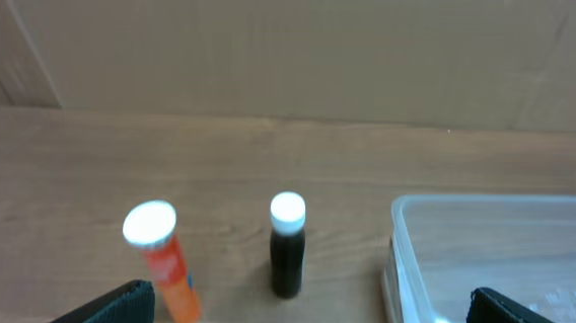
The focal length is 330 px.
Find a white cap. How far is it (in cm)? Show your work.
Location: (287, 203)
Edge pixels: (288, 191), (288, 235)
Size in pixels = 235 - 191 = 44 px
Actual size ≈ 3.8 cm
Depth = focal length · actual size / size in pixels = 330 · 3.8 / 44 = 28.5 cm
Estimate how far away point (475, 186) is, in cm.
47.4
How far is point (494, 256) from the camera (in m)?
0.37
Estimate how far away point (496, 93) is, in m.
0.56
